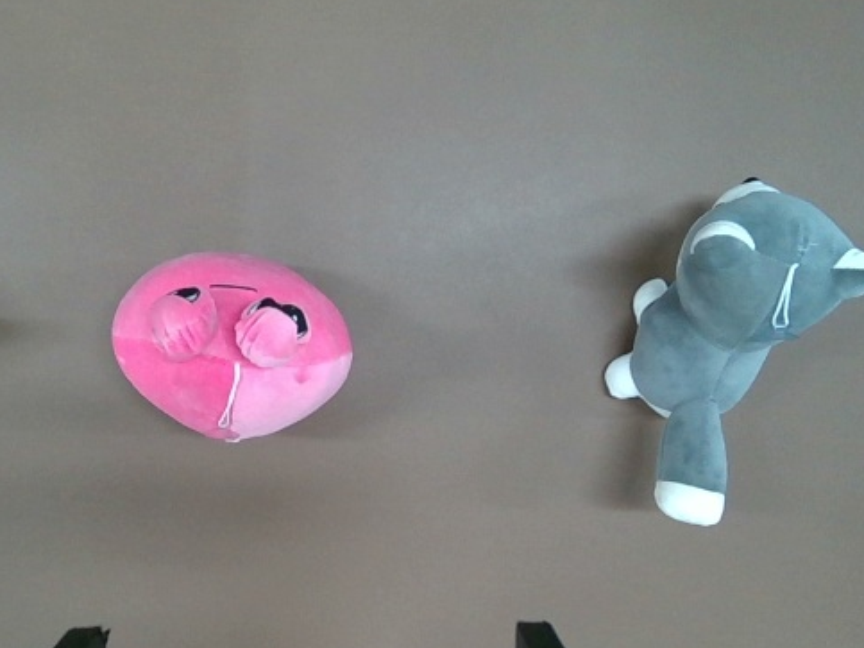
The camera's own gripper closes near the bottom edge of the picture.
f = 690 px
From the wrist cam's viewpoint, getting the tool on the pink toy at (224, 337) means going up.
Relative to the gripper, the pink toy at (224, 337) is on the left.
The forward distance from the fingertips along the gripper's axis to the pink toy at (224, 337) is 33.4 cm.
